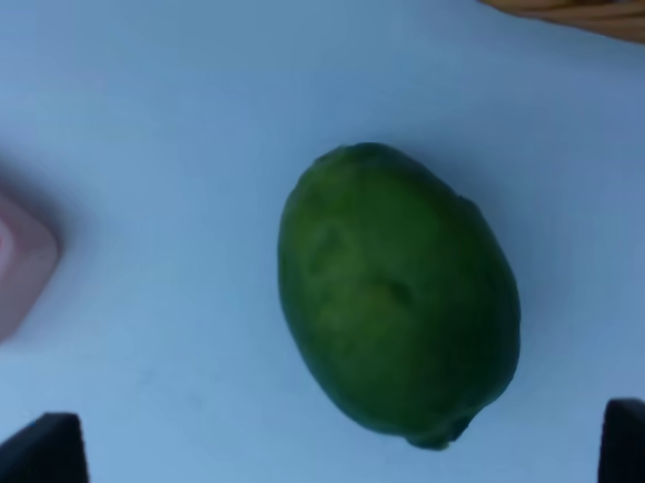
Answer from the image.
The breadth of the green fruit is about 8 centimeters.
